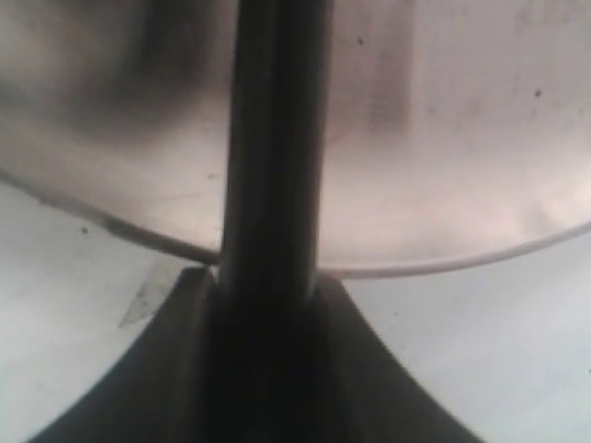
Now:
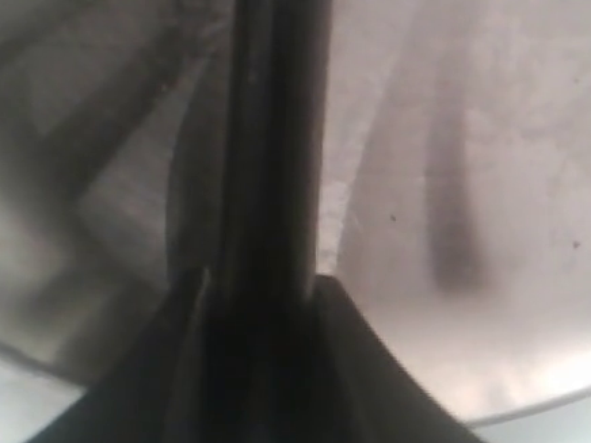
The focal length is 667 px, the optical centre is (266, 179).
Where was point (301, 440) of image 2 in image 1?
moved
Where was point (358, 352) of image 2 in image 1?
on the gripper
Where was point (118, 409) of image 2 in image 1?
on the gripper
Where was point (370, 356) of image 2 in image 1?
on the gripper
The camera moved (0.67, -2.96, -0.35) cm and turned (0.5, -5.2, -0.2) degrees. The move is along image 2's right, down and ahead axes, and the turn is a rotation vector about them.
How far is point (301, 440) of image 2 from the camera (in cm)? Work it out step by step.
Match in image 1: it moved, so can't triangulate
Estimated depth ≈ 11.0 cm
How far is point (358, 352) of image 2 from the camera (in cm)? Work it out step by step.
Match in image 1: it moves with the camera, so can't triangulate
Estimated depth ≈ 9.7 cm
